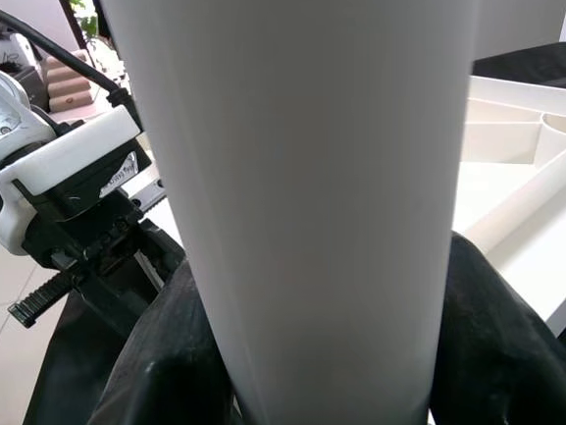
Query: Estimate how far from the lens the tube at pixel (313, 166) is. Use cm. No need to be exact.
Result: About 5 centimetres.
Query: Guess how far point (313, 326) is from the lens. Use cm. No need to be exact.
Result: About 5 centimetres.
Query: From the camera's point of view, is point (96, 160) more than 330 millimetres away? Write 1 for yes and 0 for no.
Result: 0
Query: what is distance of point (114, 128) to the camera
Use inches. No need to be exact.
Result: About 6 inches.
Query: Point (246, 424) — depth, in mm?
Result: About 71 millimetres.
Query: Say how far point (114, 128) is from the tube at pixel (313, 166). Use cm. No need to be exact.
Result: About 13 centimetres.
